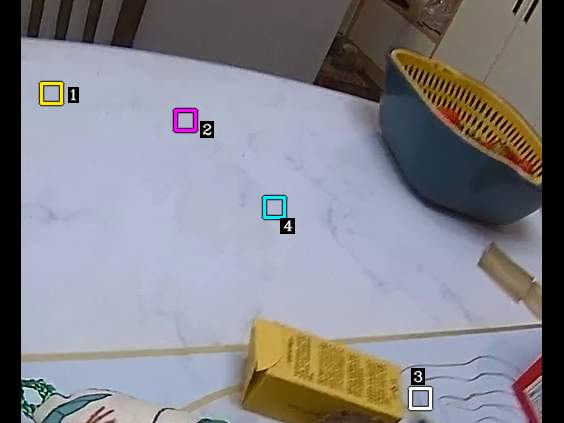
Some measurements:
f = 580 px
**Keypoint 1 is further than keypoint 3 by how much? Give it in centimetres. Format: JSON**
{"estimate_cm": 7.2}

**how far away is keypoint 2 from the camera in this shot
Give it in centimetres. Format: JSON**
{"estimate_cm": 42.1}

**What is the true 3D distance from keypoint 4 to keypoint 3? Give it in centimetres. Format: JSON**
{"estimate_cm": 15.4}

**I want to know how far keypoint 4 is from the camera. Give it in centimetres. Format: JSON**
{"estimate_cm": 38.3}

